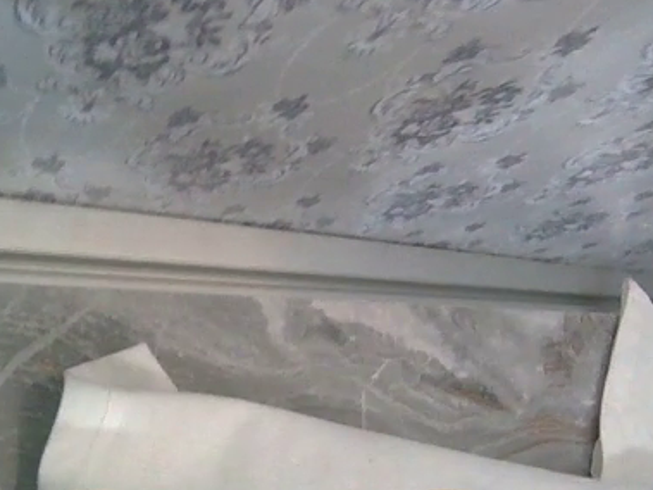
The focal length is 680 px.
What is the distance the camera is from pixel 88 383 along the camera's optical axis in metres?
0.216

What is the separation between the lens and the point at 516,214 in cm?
36.3

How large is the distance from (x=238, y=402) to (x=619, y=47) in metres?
0.173

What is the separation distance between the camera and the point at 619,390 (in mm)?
445

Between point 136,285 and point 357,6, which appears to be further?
point 136,285

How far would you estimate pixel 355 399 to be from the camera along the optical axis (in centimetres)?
30.4

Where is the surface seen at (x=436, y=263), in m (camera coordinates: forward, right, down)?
(0.379, 0.060, 0.010)

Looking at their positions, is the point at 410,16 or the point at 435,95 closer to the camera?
the point at 410,16

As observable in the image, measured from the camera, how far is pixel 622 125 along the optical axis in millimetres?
276

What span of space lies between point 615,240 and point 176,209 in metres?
0.296

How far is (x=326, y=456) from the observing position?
0.266 metres

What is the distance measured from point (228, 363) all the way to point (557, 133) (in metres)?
0.157

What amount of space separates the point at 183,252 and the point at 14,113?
0.315ft

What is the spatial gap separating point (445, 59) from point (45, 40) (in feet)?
0.371

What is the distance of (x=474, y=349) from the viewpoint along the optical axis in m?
0.368

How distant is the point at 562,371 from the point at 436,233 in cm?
12.2

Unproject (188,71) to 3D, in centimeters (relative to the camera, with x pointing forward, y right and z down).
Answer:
(19.0, -3.9, -4.9)

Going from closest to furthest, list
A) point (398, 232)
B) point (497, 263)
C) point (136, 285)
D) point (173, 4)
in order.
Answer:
point (173, 4) → point (136, 285) → point (398, 232) → point (497, 263)

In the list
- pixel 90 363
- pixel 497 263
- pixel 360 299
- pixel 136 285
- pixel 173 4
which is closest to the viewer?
pixel 173 4

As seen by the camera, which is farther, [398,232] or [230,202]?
[398,232]

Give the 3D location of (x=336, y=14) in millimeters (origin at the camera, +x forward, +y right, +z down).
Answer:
(177, 2, -59)

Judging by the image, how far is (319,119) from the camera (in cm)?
23.0

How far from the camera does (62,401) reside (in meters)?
0.209
